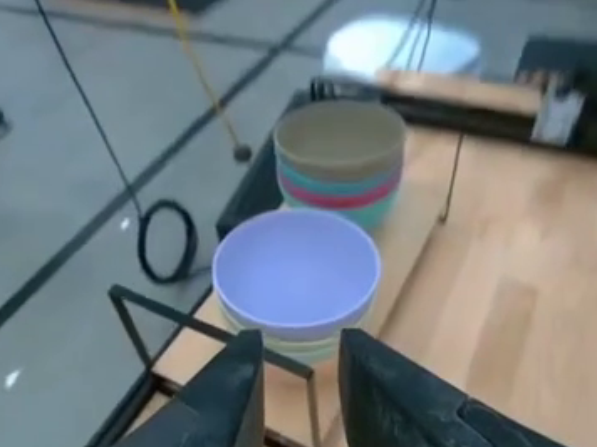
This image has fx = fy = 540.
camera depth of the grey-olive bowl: 0.667 meters
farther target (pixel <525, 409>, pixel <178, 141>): pixel <178, 141>
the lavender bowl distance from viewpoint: 0.499 meters
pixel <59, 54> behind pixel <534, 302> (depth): 2.502 meters
